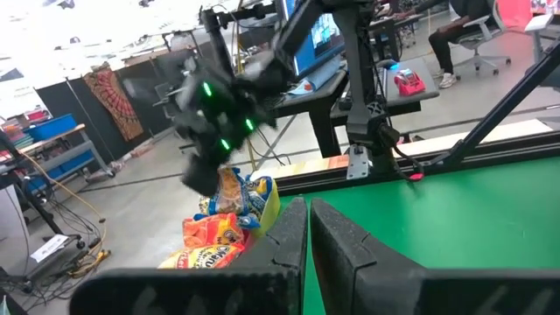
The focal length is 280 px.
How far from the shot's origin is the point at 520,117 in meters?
2.284

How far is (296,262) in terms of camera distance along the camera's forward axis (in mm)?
60

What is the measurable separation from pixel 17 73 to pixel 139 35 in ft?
6.056

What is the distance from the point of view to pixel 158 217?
2.802 meters

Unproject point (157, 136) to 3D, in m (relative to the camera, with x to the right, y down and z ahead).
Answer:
(-2.406, -0.448, 5.461)

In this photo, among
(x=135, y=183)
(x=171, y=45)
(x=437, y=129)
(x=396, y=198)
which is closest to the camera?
(x=396, y=198)

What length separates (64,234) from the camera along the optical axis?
116.35 inches

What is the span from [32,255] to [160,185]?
4.462ft

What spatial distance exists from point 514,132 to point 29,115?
5.333m

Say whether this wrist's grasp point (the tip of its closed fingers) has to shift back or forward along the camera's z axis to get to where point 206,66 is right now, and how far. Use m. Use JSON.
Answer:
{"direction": "forward", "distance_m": 0.296}

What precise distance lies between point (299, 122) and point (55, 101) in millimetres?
3627

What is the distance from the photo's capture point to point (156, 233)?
99.40 inches

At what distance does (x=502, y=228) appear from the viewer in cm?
42.3

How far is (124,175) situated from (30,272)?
2206mm

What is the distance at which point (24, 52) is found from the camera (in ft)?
12.985

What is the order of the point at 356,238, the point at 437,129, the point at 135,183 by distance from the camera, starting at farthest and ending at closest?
the point at 135,183 → the point at 437,129 → the point at 356,238

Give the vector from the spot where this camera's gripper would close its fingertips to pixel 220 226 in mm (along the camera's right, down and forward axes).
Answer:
(-113, 90, 360)

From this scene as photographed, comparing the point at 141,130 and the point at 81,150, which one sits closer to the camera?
the point at 81,150

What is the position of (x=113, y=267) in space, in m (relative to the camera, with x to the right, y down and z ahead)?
(-1.352, 0.857, 2.244)

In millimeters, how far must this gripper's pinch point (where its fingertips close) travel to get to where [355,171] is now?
596

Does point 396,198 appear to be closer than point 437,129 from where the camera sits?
Yes

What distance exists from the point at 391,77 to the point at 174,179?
10.310 ft

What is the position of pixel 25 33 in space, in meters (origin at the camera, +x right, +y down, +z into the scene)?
(-3.627, -1.788, 3.971)

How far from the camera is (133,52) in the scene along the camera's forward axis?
4.880 metres

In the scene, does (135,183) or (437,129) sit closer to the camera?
(437,129)

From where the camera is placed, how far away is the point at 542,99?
242.1cm

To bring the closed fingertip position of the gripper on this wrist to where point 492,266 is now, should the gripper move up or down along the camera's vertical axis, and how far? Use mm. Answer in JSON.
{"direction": "down", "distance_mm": 124}
